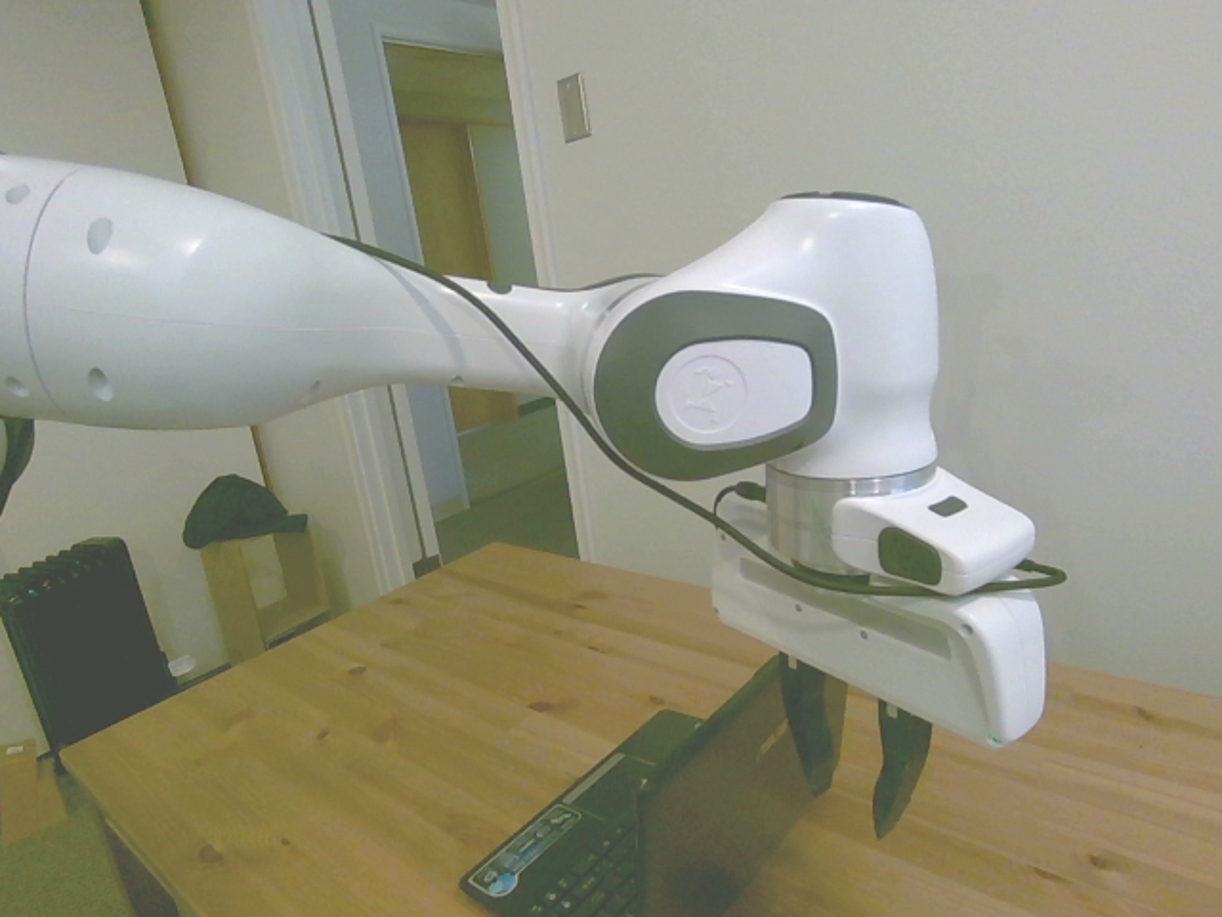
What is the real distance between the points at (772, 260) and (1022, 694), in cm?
22.1
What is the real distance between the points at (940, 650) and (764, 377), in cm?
15.7
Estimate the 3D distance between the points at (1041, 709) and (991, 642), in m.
0.05
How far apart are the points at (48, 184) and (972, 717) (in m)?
0.45
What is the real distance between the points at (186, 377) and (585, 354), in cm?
16.9
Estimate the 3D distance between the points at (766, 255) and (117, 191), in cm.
26.4
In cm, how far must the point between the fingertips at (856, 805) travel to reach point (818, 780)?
2.6
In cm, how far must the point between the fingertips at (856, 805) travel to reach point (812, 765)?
3.2
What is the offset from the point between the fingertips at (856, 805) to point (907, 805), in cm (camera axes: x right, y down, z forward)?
1.6, -1.7, -3.6
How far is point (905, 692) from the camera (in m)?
0.37
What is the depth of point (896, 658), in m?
0.37
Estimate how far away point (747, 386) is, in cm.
31.9
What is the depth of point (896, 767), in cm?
39.8
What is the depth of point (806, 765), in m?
0.46
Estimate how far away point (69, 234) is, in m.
0.28
